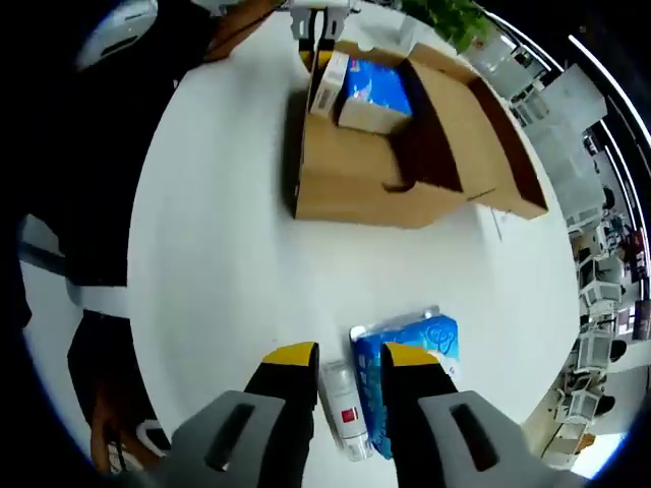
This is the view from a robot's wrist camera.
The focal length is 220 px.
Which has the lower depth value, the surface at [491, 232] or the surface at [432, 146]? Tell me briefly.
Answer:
The nearer one is the surface at [432, 146].
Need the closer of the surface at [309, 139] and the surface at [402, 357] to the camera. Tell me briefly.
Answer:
the surface at [402, 357]
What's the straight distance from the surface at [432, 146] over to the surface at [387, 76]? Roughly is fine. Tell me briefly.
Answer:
Estimated: 6 inches.
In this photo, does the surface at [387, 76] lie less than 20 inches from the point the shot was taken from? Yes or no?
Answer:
yes
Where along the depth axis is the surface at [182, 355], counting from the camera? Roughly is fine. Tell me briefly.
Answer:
It's 6 inches away.
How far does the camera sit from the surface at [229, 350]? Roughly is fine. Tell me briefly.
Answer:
That's 7 inches.
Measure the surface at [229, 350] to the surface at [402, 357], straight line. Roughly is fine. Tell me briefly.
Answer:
Looks like 7 inches.
